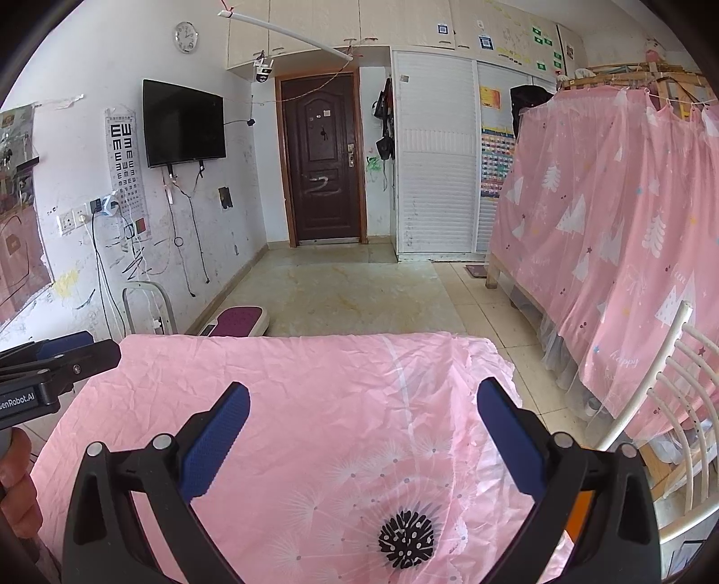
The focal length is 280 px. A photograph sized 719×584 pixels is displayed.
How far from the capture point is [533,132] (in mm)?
1272

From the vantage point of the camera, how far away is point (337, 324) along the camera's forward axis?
5.654ft

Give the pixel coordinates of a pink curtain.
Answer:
(607, 252)

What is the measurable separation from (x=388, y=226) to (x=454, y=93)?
162.5cm

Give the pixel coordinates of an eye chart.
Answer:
[126, 157]

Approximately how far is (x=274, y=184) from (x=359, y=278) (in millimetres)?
1516

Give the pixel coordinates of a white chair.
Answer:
(681,432)

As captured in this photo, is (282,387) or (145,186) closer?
(282,387)

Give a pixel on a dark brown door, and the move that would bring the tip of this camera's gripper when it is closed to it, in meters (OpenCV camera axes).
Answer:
(326,162), offset (-0.365, -1.578, 2.532)

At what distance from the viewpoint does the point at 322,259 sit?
2.685 meters

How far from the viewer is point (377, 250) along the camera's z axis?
2.814 m

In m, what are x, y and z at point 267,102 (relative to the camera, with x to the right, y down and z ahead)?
(-0.989, -2.164, 2.212)

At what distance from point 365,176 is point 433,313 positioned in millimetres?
1741

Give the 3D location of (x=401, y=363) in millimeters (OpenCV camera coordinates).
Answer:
(45, 63, 295)

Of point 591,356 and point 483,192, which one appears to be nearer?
point 591,356

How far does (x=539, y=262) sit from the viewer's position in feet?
4.373

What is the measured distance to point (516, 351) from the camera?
137.8 cm

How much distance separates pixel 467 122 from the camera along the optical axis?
187.0cm

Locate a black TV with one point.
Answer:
(184,124)

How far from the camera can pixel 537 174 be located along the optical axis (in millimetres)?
1302

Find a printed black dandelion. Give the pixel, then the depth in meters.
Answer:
(407, 539), 0.131 meters

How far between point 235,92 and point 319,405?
9.183 ft

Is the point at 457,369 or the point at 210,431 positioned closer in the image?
the point at 210,431
